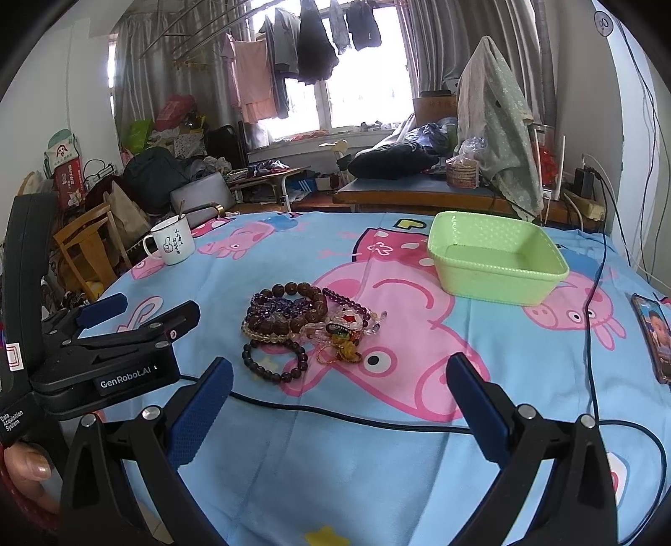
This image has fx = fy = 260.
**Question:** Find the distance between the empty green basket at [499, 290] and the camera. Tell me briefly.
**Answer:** Roughly 9.2 in from the viewpoint.

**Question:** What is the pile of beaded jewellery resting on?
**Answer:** a blue cloth with pink cartoon pigs

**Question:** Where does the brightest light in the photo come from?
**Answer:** the window at the back

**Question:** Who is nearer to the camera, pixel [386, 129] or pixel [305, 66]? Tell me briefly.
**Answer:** Pixel [305, 66] is nearer the lens.

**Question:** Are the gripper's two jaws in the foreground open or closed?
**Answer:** open

